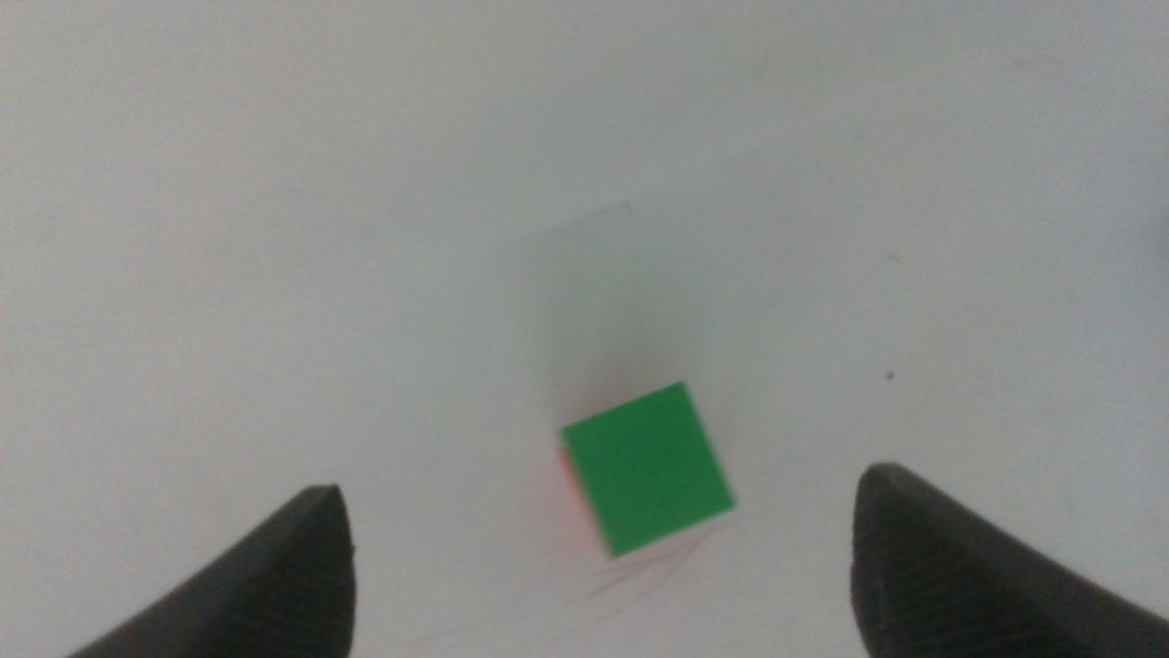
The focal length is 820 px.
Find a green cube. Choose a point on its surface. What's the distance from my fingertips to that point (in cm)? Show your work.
Where the fingertips would meet: at (619, 532), depth ≈ 11.9 cm
Green cube: at (649, 465), depth ≈ 28.5 cm
Forward = object depth − fingertip depth = 28.5 − 11.9 = 16.6 cm
Right of the fingertips ≈ 1.6 cm
Down from the fingertips ≈ 1.7 cm
Distance = √(forward² + right² + down²) = √(16.6² + 1.6² + 1.7²) = 16.8 cm
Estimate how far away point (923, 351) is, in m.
0.409
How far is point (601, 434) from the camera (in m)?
0.286
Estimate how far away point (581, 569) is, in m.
0.384
